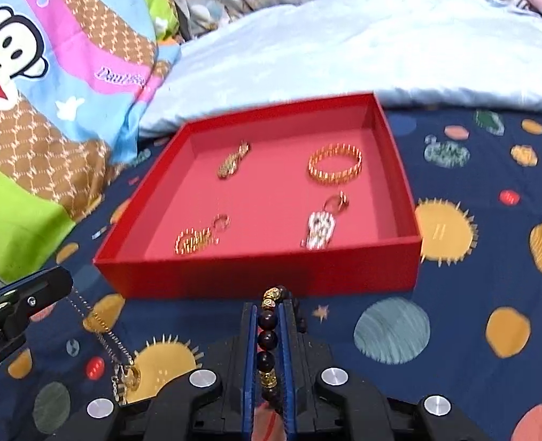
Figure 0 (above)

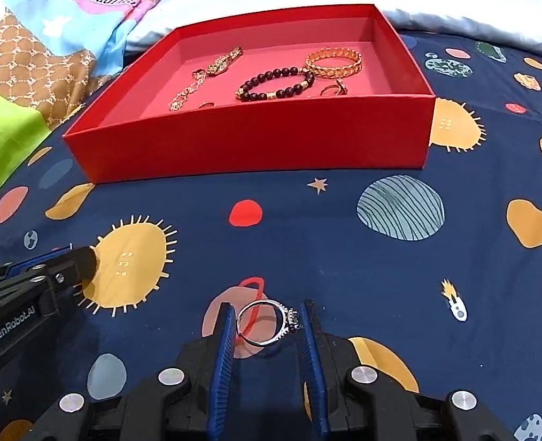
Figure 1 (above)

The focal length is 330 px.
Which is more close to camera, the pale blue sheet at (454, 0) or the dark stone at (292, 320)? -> The dark stone is the nearer one.
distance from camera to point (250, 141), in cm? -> 19.0 centimeters, roughly.
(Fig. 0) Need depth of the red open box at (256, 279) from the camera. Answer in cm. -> Around 22.1 centimeters.
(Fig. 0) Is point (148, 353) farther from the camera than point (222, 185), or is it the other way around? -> Point (222, 185) lies farther out.
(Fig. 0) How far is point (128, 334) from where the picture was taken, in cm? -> Approximately 24.2 centimeters.
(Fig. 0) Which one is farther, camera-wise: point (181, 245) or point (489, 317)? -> Point (181, 245), by depth.
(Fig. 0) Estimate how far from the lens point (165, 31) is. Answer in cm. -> Its depth is about 88.0 centimeters.
